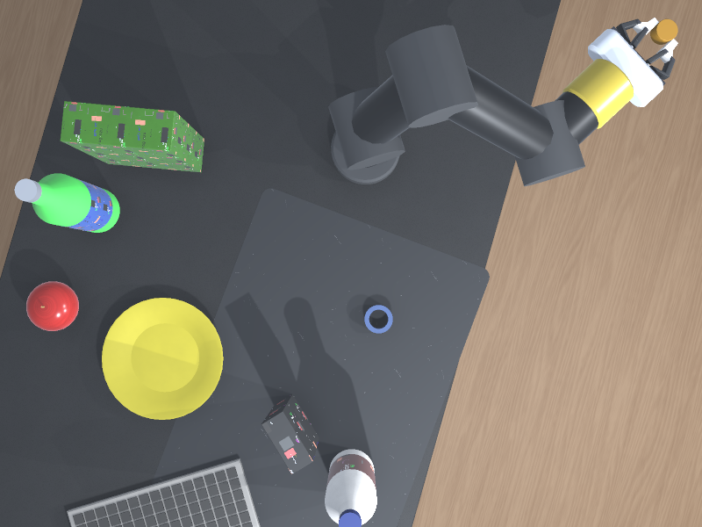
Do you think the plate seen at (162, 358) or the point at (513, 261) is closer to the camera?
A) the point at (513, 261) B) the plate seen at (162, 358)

B)

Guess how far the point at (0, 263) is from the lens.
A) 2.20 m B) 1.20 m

A)

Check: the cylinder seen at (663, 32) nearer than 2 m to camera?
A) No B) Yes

B)

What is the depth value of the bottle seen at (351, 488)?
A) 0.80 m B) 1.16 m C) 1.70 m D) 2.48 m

B)

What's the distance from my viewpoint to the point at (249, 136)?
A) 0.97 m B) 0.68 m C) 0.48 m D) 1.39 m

D)

